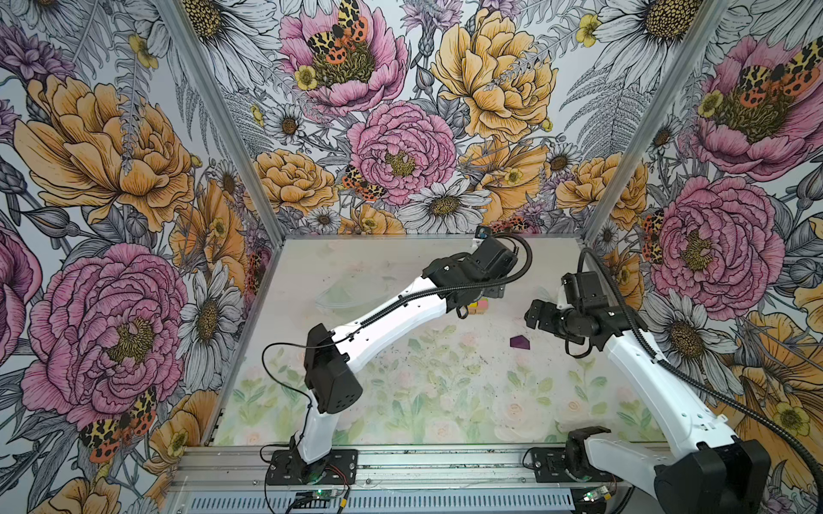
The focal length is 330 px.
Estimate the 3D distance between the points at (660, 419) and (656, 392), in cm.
3.7
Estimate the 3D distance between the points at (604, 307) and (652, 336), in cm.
10.0
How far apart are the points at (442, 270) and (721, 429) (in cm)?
42.2
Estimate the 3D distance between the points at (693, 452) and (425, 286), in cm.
40.2
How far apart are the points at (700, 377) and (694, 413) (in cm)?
48.7
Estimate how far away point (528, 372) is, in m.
0.901
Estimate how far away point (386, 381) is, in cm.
89.4
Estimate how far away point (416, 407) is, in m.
0.842
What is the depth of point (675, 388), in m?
0.452
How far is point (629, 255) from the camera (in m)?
1.048
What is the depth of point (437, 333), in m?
0.978
